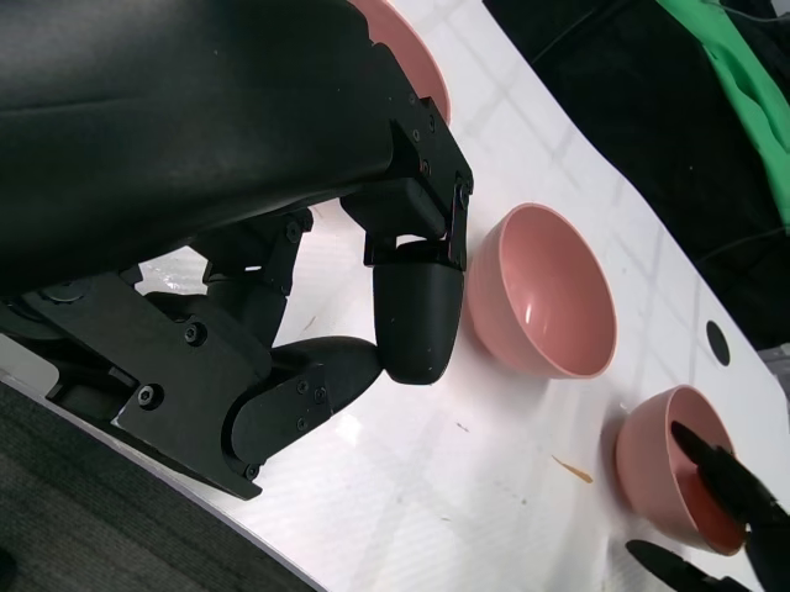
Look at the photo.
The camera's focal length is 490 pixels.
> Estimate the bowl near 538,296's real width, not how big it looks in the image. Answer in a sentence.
Measured across, the bowl near 538,296 comes to 12.1 cm.
